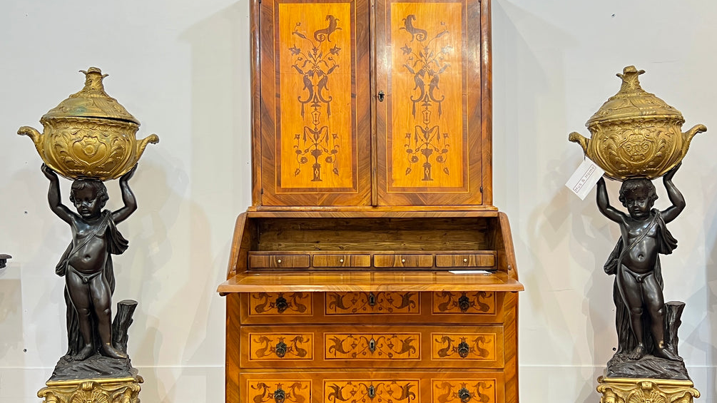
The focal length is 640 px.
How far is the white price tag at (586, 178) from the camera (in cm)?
309.0
